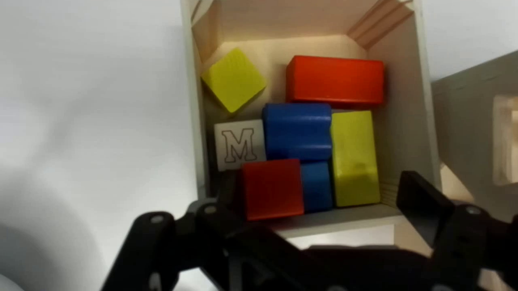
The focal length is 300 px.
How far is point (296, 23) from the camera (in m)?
0.198
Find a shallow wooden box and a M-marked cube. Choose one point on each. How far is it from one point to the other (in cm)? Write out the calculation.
Shallow wooden box: pixel (404, 121), depth ≈ 18.4 cm
M-marked cube: pixel (240, 144), depth ≈ 18.7 cm
Gap in the image plane ≈ 10.3 cm
Depth gap = 18.7 − 18.4 = 0.3 cm
Distance = √(gap in the image plane² + depth gap²) = √(10.3² + 0.3²) = 10.3 cm
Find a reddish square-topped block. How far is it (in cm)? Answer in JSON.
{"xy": [273, 189], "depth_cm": 17.0}
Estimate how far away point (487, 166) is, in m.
0.144
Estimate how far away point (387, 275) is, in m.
0.085
